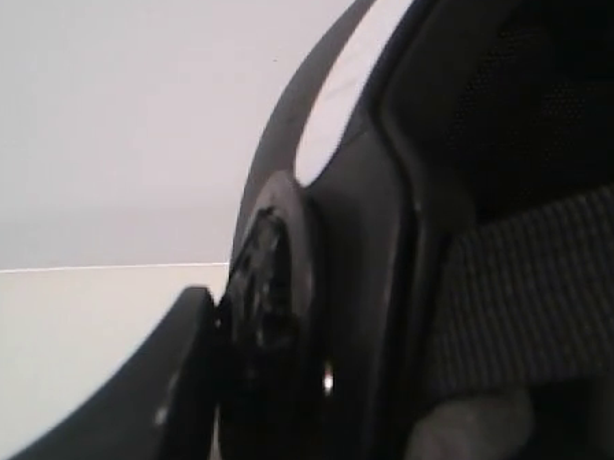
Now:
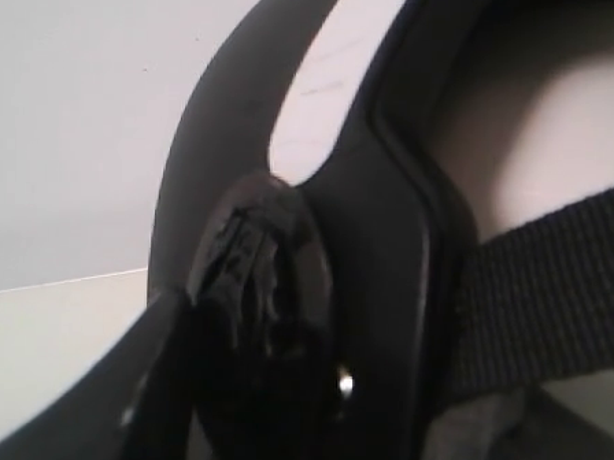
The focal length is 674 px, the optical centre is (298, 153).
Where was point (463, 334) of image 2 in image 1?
on the gripper
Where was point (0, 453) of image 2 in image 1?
on the gripper
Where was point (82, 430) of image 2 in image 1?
on the gripper
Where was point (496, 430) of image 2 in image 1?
on the gripper
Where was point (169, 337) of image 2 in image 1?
on the gripper
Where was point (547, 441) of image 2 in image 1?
on the gripper
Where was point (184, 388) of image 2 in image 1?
on the gripper
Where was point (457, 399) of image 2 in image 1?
on the gripper
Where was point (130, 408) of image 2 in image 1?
on the gripper
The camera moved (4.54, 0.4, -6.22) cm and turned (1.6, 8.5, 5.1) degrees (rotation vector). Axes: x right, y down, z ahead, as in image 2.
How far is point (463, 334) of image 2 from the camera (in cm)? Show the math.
Same point in image 1: it moves with the camera, so can't triangulate
Depth ≈ 8.3 cm
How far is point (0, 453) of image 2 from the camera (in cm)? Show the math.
Same point in image 1: it moves with the camera, so can't triangulate
Depth ≈ 6.9 cm
